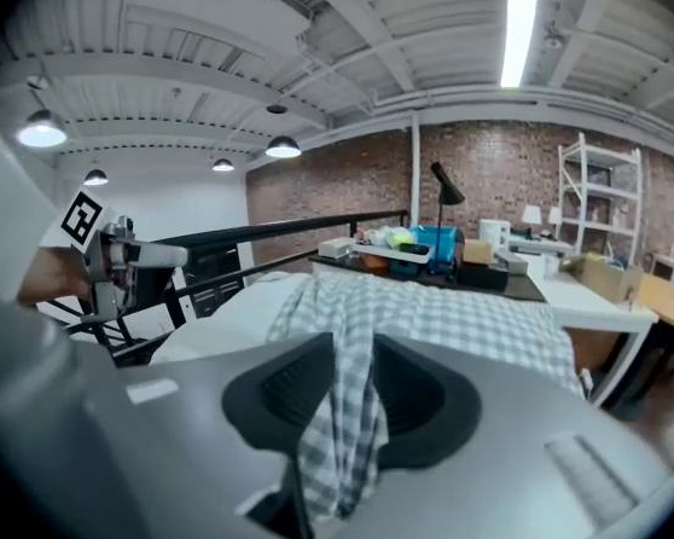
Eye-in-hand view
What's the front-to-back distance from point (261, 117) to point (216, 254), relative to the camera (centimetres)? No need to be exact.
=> 264 cm.
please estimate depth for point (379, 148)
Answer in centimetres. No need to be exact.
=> 270 cm.
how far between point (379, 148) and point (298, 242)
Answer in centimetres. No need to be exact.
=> 302 cm.
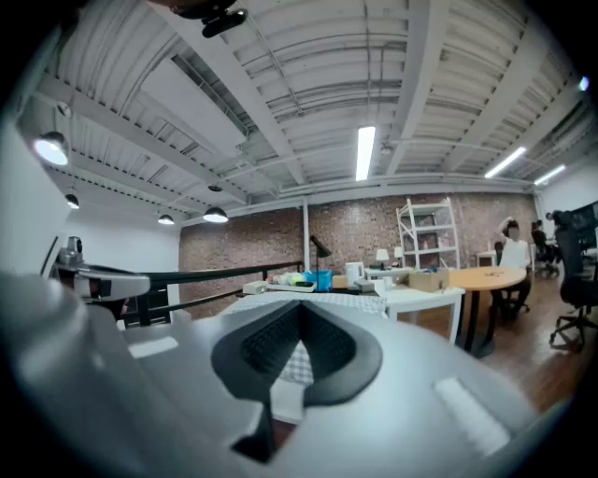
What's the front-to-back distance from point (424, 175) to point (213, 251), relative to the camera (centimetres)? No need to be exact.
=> 210 cm.
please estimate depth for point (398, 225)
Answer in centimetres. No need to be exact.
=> 277 cm.
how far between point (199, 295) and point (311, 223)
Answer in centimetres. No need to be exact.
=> 486 cm.
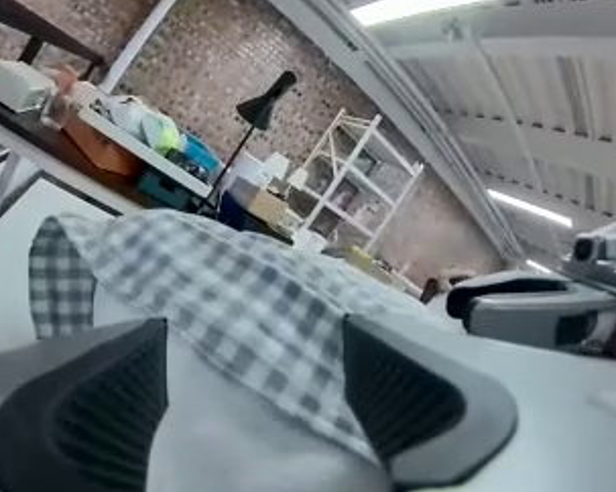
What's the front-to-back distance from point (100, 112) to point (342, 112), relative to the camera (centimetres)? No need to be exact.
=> 263 cm.
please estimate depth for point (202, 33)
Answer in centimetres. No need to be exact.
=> 223 cm.
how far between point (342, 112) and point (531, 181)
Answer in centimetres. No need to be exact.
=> 307 cm.
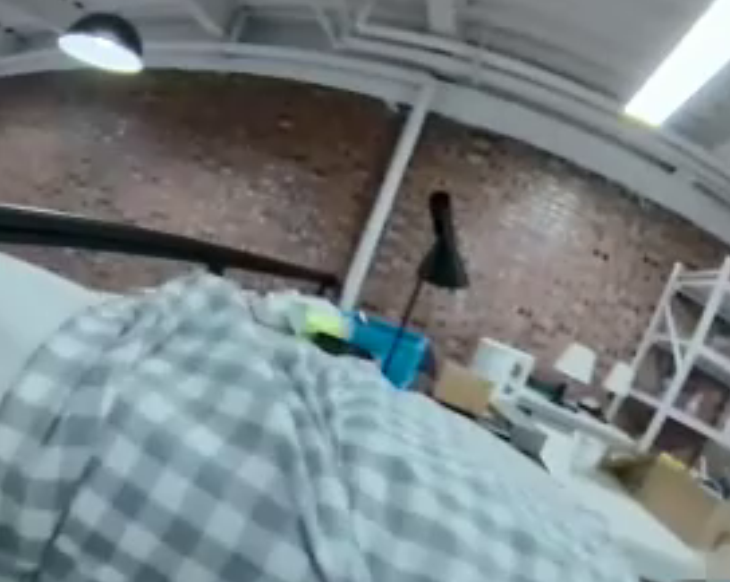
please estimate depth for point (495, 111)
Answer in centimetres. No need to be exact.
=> 296 cm.
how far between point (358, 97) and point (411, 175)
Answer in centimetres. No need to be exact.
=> 78 cm.
